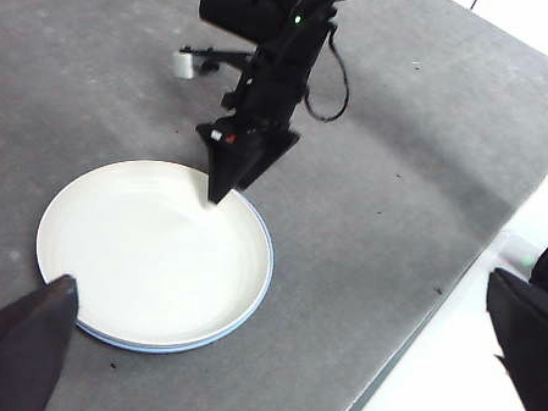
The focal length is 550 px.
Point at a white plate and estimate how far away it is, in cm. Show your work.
Pixel: (171, 268)
Opposite edges: (37, 256), (272, 256)
Apparent size = 272 - 37 = 235 px
Actual size ≈ 20.8 cm
Distance from the camera = focal length · actual size / apparent size = 550 · 20.8 / 235 = 48.7 cm
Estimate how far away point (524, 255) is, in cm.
63.7
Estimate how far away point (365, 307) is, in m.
0.536
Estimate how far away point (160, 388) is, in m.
0.437
